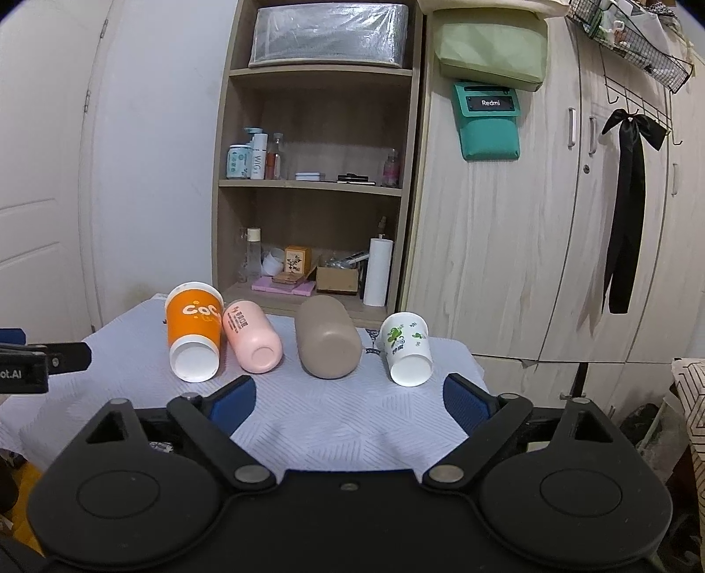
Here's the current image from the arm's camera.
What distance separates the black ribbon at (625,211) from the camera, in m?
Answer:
Close to 0.50 m.
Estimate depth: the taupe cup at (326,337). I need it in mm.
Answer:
The depth is 362 mm.
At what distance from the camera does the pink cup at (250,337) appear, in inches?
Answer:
Roughly 14 in from the viewpoint.
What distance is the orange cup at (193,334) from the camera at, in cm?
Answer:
It's roughly 33 cm from the lens.
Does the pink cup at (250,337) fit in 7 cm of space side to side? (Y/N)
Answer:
Y
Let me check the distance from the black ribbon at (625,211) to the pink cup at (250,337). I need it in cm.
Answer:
Around 76 cm, point to point.
